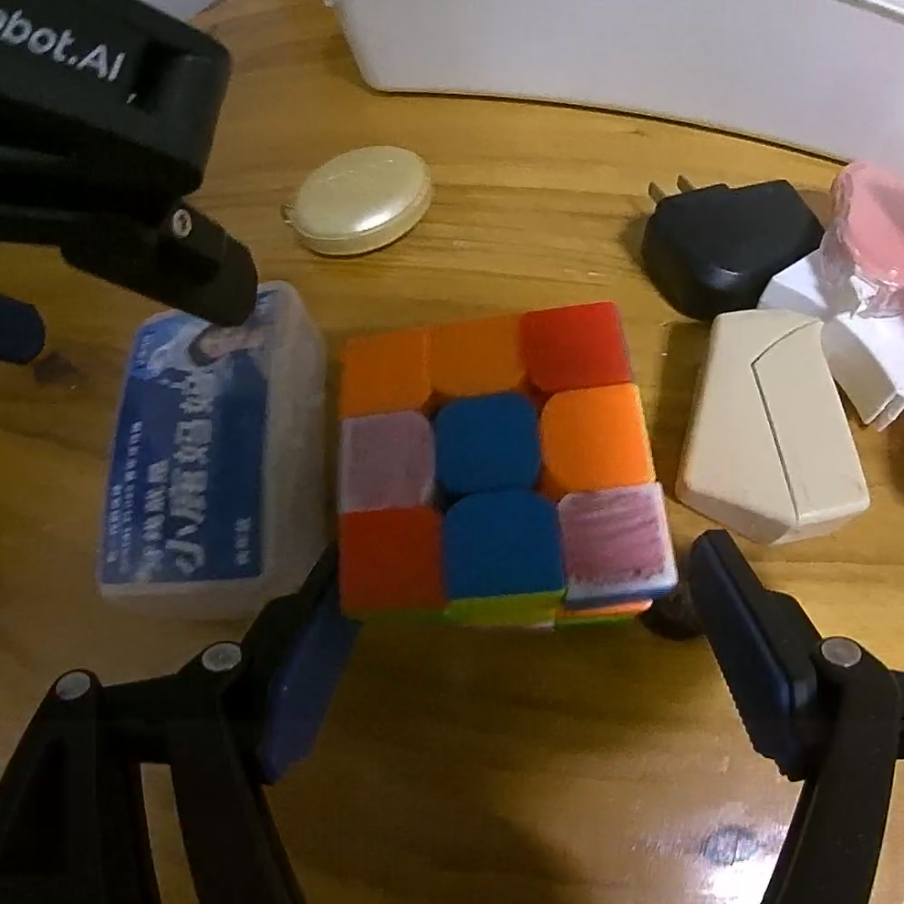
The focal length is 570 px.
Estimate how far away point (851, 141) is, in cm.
19.0
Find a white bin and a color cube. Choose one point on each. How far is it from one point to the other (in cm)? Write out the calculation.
White bin: at (662, 15), depth ≈ 16.9 cm
Color cube: at (497, 452), depth ≈ 9.2 cm
Offset across the image ≈ 15.8 cm
Depth offset = 16.9 − 9.2 = 7.7 cm
Straight-line distance = √(offset across the image² + depth offset²) = √(15.8² + 7.7²) = 17.6 cm
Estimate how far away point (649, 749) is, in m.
0.11
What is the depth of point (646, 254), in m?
0.17
